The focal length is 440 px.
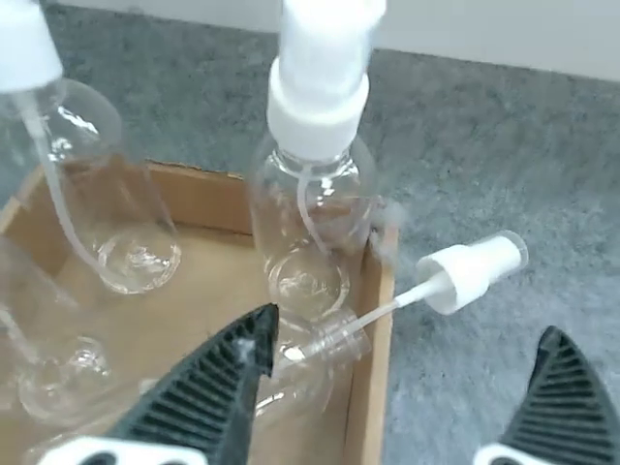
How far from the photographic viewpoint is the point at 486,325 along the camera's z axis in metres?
0.197

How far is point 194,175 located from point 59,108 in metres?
0.068

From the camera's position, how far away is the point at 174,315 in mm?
193

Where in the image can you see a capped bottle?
[310, 213]

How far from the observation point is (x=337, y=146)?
10.2 cm

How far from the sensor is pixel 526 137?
10.30 inches

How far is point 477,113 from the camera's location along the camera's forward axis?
271 mm

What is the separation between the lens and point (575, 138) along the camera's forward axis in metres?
0.263

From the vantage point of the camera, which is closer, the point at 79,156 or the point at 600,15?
the point at 79,156

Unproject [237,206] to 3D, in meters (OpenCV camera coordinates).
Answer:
(-0.038, -0.012, 0.199)

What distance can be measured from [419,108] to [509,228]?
95 mm

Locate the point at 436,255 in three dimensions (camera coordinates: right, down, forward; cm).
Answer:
(4.3, 0.8, 16.3)

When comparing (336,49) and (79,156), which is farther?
(79,156)

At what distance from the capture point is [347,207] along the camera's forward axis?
0.131 m

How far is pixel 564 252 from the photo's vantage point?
0.220 m

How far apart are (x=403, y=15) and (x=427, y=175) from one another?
0.115 meters

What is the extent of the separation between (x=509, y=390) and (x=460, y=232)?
78mm

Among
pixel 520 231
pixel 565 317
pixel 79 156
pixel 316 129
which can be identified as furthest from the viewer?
pixel 520 231
